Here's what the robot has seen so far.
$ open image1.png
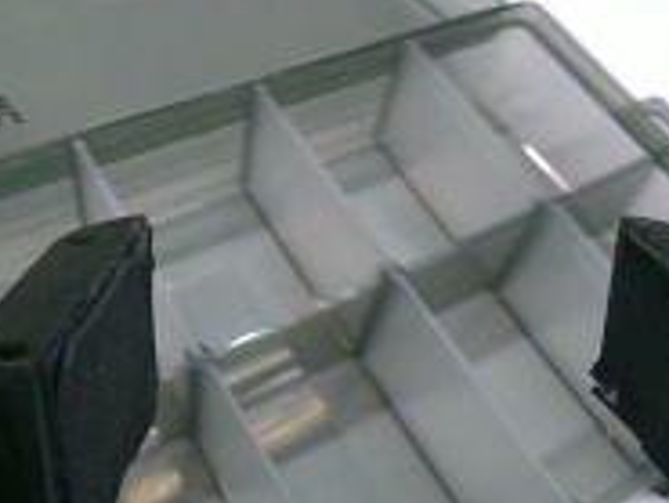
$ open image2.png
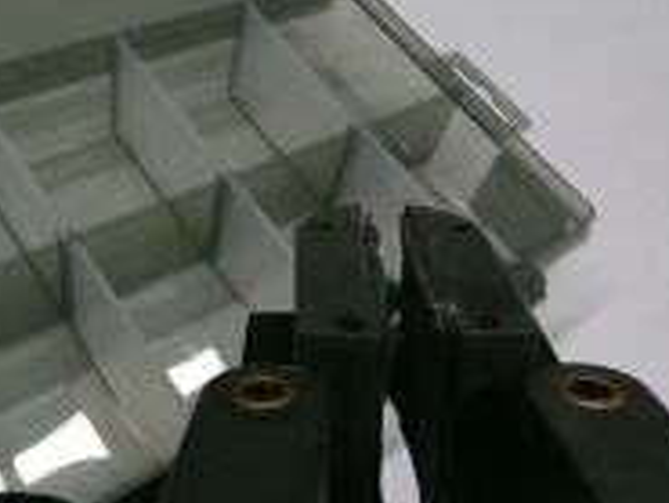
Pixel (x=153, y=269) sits 9.2 inches from the camera.
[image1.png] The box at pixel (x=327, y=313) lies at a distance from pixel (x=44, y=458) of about 4.0 inches.
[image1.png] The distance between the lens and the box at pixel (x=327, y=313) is 6.7 inches.
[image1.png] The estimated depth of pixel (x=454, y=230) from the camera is 9.2 inches.
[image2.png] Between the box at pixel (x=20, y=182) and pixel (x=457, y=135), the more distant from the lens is pixel (x=457, y=135).
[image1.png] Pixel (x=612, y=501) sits 6.0 inches from the camera.
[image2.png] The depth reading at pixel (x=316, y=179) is 9.9 inches.
